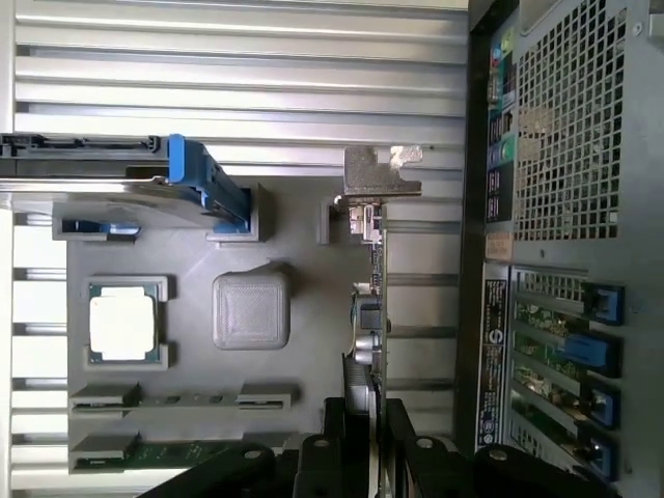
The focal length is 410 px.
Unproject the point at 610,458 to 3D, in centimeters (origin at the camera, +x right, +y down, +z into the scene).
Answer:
(11.0, 8.1, 15.9)

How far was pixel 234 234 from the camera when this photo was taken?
0.853ft

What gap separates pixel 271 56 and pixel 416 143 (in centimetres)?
12.5

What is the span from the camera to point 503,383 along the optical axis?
0.29 metres

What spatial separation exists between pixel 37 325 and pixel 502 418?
0.34 m

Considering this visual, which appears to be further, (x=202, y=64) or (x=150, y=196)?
(x=202, y=64)

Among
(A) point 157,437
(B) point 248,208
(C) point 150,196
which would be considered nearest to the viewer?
(C) point 150,196

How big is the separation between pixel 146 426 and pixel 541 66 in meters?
0.34

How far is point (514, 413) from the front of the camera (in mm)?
279

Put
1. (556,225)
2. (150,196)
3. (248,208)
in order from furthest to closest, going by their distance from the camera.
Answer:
1. (248,208)
2. (556,225)
3. (150,196)

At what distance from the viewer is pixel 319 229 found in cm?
27.6

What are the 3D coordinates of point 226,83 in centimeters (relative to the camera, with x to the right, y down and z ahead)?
(-7.6, -12.5, 29.7)

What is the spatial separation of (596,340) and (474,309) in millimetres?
122

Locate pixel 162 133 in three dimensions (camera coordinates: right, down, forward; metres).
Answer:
(-0.123, -0.088, 0.295)

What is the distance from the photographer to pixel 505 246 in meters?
0.26

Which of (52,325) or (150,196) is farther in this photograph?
(52,325)

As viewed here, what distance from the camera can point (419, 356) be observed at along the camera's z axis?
12.02 inches

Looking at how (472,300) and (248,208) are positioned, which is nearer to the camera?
(248,208)

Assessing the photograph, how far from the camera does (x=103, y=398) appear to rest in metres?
0.26

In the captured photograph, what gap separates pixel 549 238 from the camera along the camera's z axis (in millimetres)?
209

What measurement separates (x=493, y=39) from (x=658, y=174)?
0.592ft

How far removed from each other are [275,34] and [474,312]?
24.8 centimetres

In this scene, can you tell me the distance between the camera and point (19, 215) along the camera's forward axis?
291 millimetres
